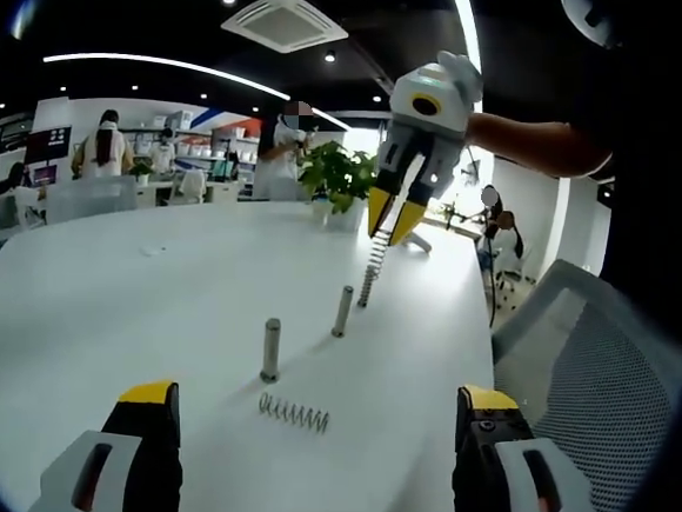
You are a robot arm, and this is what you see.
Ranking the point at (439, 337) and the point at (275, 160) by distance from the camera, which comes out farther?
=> the point at (275, 160)
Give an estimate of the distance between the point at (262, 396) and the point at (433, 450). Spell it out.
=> six inches
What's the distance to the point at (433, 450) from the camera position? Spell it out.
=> five inches
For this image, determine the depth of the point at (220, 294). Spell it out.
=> twelve inches
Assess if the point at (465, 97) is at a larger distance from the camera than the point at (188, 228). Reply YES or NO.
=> NO
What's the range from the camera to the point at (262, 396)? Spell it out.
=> seven inches
